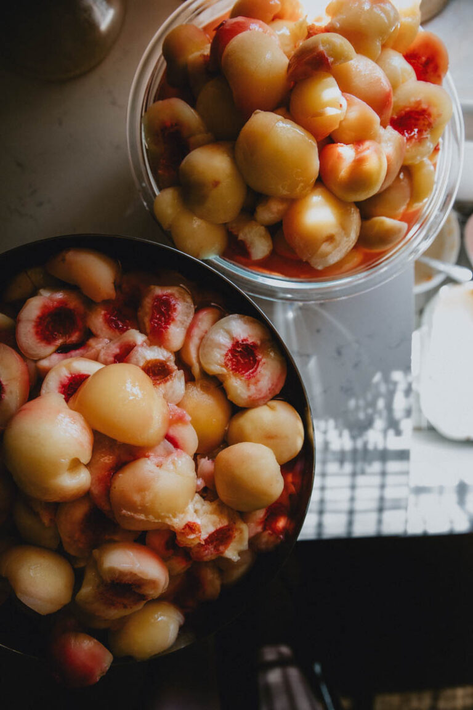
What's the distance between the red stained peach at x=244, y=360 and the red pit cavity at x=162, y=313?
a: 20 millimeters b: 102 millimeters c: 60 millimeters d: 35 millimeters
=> c
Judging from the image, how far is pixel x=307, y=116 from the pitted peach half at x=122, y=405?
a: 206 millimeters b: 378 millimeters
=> a
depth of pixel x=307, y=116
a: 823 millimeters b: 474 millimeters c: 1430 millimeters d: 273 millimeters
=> b
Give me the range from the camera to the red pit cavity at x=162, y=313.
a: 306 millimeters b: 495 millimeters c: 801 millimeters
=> b
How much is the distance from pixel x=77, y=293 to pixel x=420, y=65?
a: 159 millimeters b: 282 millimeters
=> b
